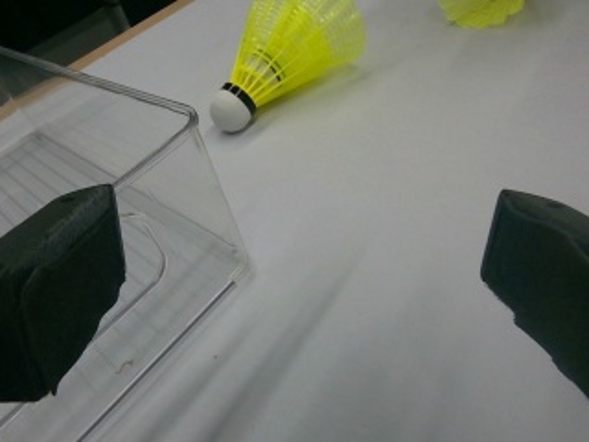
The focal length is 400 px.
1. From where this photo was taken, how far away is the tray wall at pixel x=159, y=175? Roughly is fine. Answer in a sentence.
From the lens, the tray wall at pixel x=159, y=175 is about 12 cm away.
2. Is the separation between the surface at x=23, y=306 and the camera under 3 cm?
No.
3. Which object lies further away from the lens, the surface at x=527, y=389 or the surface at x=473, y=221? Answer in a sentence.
Between the surface at x=527, y=389 and the surface at x=473, y=221, the object deeper in the scene is the surface at x=473, y=221.
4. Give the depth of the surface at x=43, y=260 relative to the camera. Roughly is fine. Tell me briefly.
The depth of the surface at x=43, y=260 is 7 cm.
